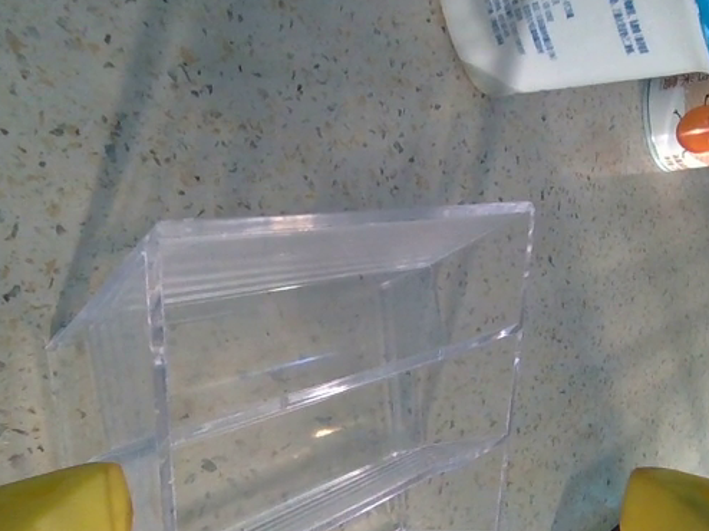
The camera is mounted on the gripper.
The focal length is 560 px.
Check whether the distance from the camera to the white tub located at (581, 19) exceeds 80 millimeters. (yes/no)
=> Yes
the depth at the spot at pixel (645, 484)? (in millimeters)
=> 83 millimeters
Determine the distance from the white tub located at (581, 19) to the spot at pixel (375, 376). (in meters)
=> 0.135 meters
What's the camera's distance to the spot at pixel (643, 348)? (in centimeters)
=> 34.5 centimeters
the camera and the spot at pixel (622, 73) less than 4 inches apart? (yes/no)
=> No
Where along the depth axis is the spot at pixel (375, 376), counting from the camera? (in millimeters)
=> 194 millimeters
